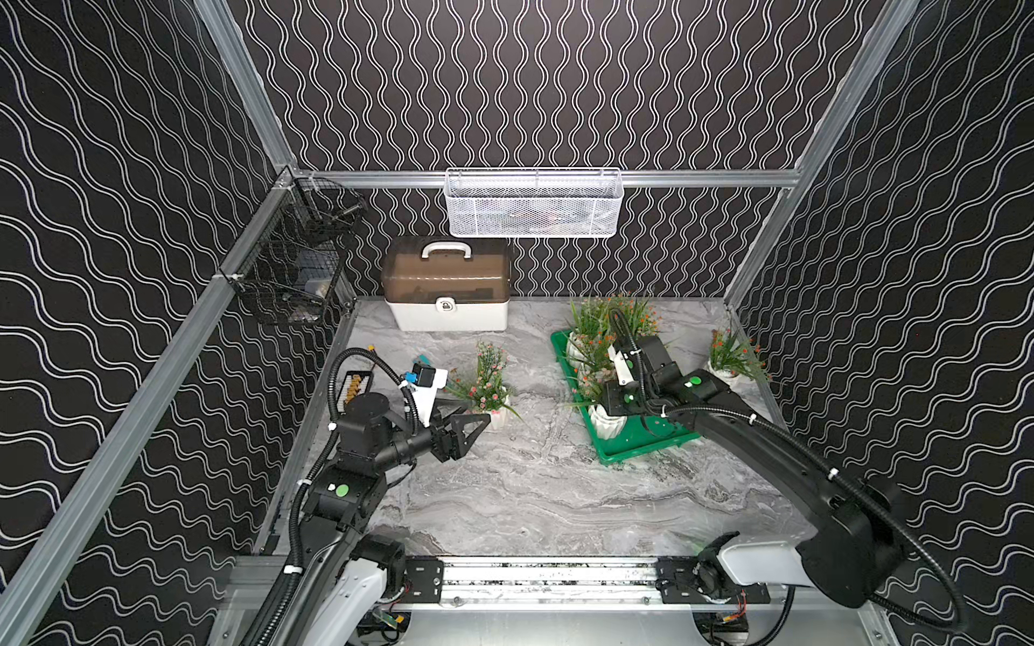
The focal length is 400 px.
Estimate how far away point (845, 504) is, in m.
0.418
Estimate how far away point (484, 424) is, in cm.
65.5
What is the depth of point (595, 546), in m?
0.801
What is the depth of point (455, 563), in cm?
78.7
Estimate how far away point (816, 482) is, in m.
0.443
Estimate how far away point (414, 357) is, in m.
1.092
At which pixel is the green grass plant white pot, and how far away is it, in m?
(592, 324), 1.012 m
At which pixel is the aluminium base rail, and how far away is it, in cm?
(531, 576), 77.1 cm
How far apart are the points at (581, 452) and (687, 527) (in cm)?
25.9
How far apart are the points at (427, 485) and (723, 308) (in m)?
0.975
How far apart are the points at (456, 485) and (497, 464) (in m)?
0.100
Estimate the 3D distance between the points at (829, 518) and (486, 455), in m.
0.645
